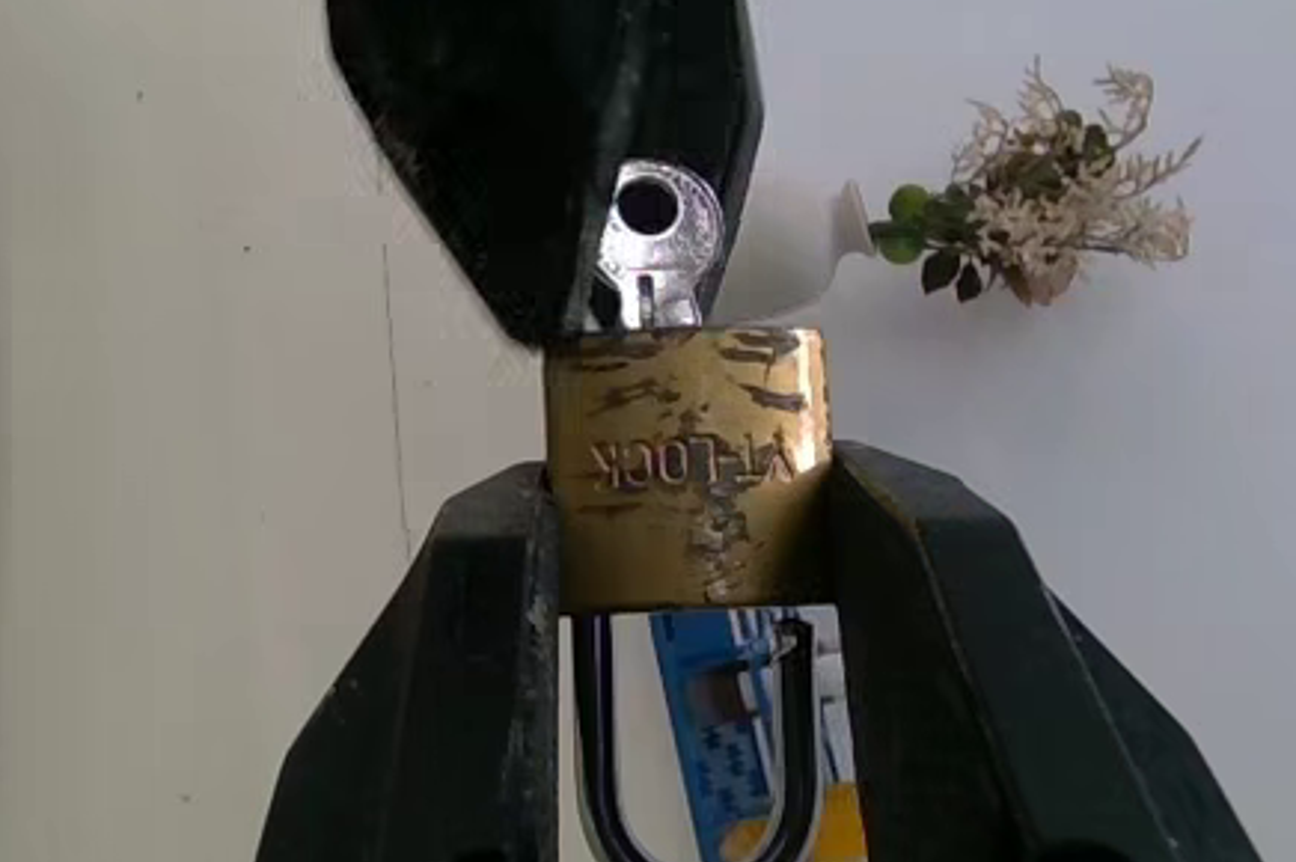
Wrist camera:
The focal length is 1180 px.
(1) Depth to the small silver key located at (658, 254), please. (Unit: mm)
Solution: 103 millimeters
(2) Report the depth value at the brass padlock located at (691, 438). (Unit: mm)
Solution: 95 millimeters
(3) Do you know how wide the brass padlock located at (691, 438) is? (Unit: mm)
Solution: 23 millimeters
